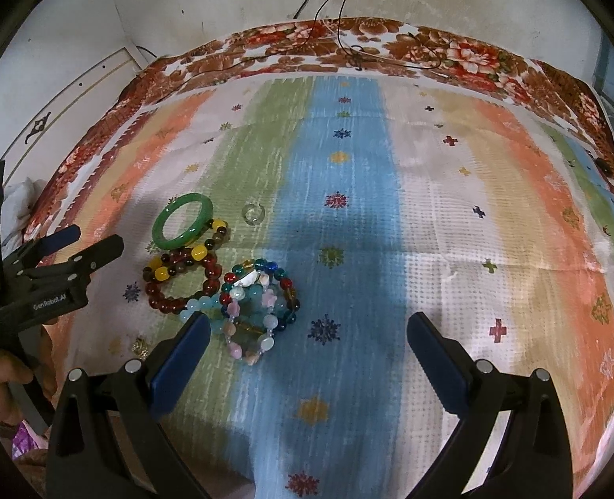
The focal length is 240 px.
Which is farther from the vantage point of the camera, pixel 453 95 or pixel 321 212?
pixel 453 95

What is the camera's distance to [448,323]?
0.153 m

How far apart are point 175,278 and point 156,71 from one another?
0.945 metres

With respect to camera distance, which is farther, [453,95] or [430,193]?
[453,95]

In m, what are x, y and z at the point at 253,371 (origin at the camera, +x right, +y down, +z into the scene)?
(-0.038, 0.087, 0.155)

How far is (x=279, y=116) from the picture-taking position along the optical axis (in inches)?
12.82

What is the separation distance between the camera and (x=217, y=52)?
59.0 cm

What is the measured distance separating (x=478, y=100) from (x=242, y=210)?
506 mm

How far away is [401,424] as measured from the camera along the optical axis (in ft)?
0.394

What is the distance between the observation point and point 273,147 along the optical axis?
28.2cm

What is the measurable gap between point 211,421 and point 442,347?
163 mm

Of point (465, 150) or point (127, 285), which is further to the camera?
point (465, 150)

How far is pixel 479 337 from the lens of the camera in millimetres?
142

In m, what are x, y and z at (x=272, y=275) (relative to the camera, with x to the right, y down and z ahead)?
(-0.027, 0.020, 0.191)

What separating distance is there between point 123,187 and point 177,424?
0.340 m

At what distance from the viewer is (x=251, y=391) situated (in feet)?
0.483

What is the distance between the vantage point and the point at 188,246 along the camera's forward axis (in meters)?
0.221

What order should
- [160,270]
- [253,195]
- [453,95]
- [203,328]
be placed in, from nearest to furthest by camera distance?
1. [203,328]
2. [160,270]
3. [253,195]
4. [453,95]

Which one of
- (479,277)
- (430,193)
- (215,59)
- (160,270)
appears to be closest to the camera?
(479,277)

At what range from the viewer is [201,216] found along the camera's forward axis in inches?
8.94

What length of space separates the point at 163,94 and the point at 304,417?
812mm

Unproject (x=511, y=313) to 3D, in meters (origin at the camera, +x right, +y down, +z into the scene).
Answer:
(0.172, 0.055, 0.145)

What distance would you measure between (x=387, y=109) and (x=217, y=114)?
0.286 metres
